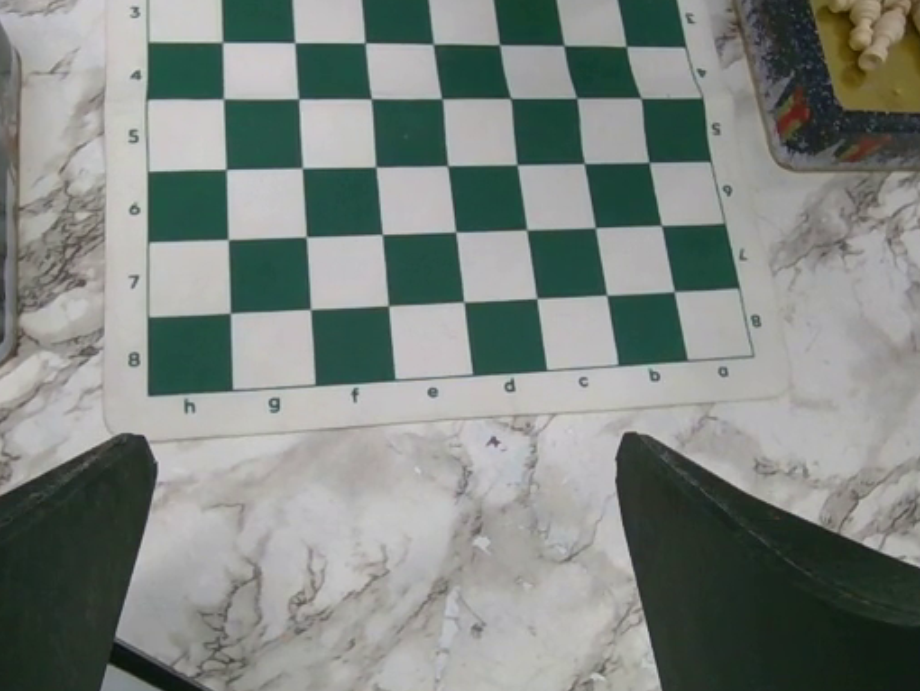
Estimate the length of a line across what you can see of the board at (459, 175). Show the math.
Real size ≈ 32.8 cm
Opposite edges: (109, 175), (738, 175)
Size in pixels = 738 − 109 = 629 px
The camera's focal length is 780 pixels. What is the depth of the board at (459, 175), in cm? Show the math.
Distance = focal length × real size ÷ size in pixels = 780 × 32.8 ÷ 629 = 40.7 cm
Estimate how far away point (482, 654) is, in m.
0.340
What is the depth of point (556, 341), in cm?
38.4
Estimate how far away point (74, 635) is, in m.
0.114
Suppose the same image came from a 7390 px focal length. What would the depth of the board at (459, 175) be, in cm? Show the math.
Distance = focal length × real size ÷ size in pixels = 7390 × 32.8 ÷ 629 = 385.4 cm
